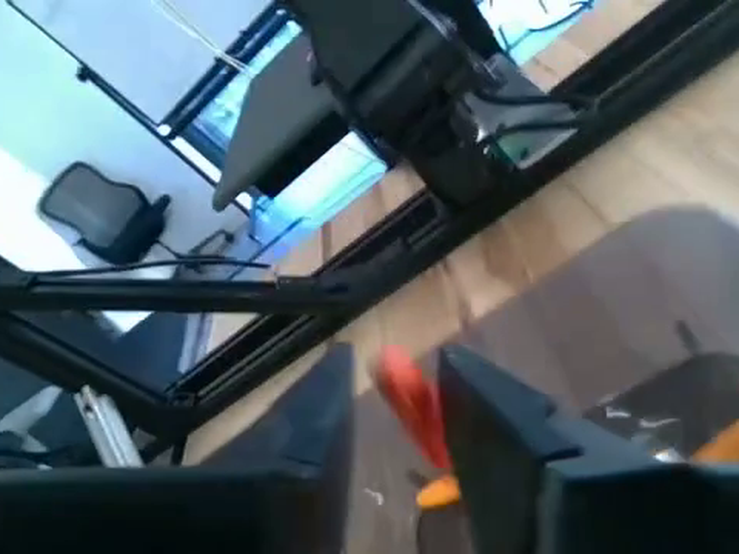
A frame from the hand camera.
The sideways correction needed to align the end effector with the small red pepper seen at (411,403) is 0.002 m to the right.
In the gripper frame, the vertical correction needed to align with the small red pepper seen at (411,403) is 0.014 m down.
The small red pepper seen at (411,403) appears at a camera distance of 0.119 m.
